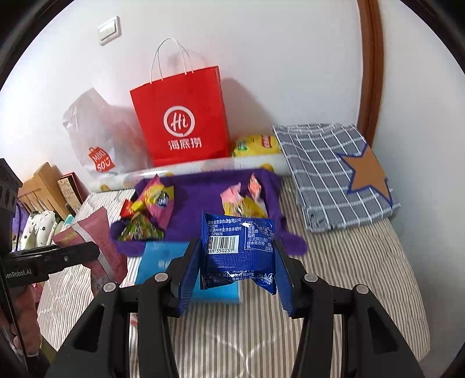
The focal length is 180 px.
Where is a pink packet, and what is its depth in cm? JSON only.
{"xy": [110, 267], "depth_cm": 15.0}
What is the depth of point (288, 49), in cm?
35.4
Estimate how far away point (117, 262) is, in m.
0.160
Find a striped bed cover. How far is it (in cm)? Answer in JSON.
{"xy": [249, 339], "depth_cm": 19.2}
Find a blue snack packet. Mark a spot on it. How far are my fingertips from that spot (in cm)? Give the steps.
Where the fingertips would meet: pixel (237, 247), depth ≈ 12.9 cm
Blue snack packet: pixel (236, 246), depth ≈ 10.5 cm
Forward = object depth − fingertip depth = 10.5 − 12.9 = -2.4 cm
Right of the fingertips ≈ -0.1 cm
Down from the fingertips ≈ -0.7 cm
Total distance = √(forward² + right² + down²) = √((-2.4)² + (-0.1)² + (-0.7)²) = 2.5 cm
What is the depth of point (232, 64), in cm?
39.5
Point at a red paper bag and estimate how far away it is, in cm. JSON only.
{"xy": [181, 114], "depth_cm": 38.8}
